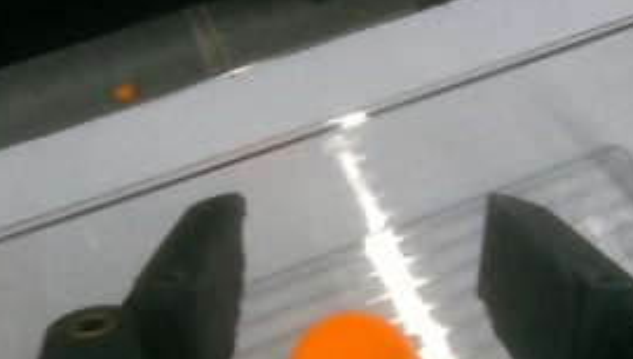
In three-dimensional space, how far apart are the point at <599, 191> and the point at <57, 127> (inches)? About 48.3 inches apart.
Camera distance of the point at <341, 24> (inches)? It's about 52.6 inches away.
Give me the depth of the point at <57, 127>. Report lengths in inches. The point at <57, 127> sits about 46.9 inches away.
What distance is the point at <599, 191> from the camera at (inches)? It's 8.3 inches away.
